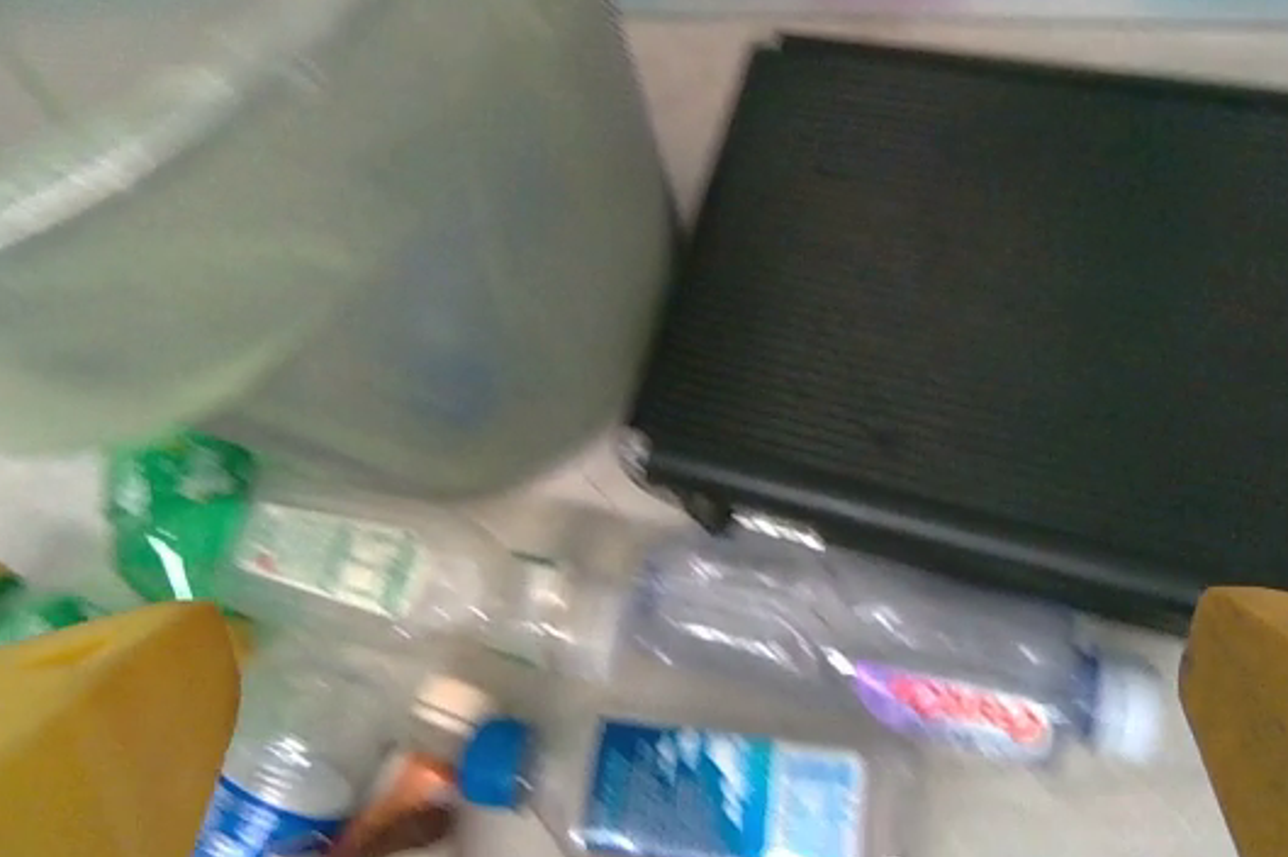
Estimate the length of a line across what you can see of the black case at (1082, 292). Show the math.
Actual size ≈ 20.0 cm
Endpoints: (1048, 595), (1107, 74)
Size in the image = √((1107 − 1048)² + (595 − 74)²) = 524 px
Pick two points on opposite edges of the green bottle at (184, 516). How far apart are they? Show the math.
Actual size ≈ 5.9 cm
Endpoints: (105, 516), (244, 516)
Size in the image = 244 − 105 = 139 px
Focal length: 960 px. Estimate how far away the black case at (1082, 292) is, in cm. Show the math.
Depth = focal length × actual size / size in the image = 960 × 20.0 / 524 = 36.6 cm
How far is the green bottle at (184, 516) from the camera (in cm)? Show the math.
Depth = focal length × actual size / size in the image = 960 × 5.9 / 139 = 40.7 cm
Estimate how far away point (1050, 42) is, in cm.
48.8
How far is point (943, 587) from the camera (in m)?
0.332
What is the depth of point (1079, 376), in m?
0.332
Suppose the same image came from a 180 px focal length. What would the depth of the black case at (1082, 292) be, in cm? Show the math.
Depth = focal length × actual size / size in the image = 180 × 20.0 / 524 = 6.9 cm
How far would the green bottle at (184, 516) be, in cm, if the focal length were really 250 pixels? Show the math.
Depth = focal length × actual size / size in the image = 250 × 5.9 / 139 = 10.6 cm
